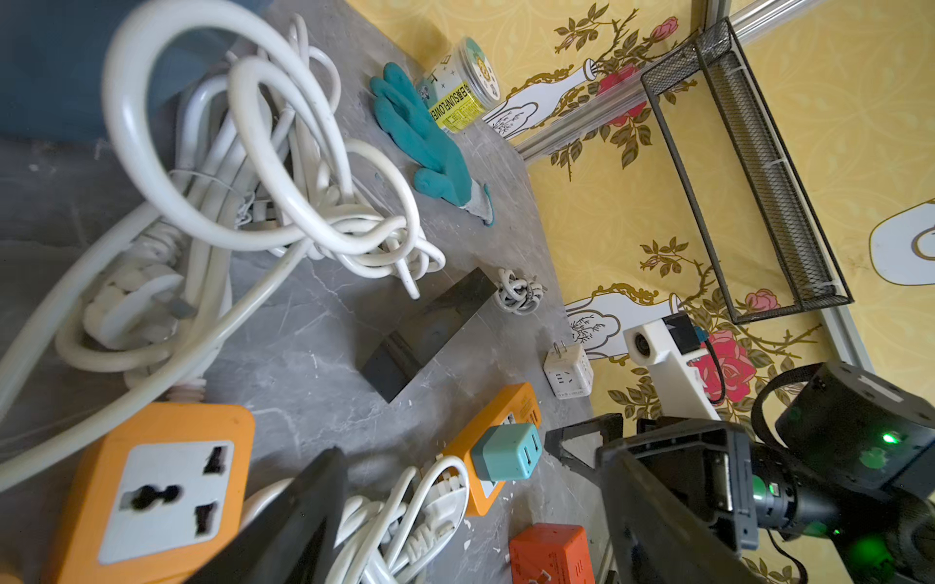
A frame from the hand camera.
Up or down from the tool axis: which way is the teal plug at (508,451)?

down

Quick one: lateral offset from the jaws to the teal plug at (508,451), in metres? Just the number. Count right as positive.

0.029

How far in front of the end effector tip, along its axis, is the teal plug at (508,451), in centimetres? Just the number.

10.6

